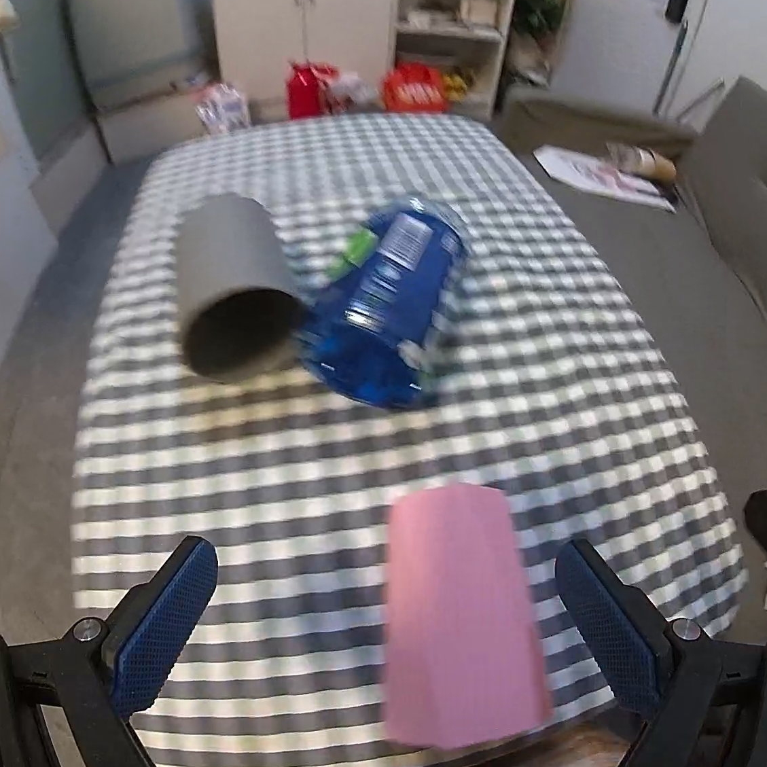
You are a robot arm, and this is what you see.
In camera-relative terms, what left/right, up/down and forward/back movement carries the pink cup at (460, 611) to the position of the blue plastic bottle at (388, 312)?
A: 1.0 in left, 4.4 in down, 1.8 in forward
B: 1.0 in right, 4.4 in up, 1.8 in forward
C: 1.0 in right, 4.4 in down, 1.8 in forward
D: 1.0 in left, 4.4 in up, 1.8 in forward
D
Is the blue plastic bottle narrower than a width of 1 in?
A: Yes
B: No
B
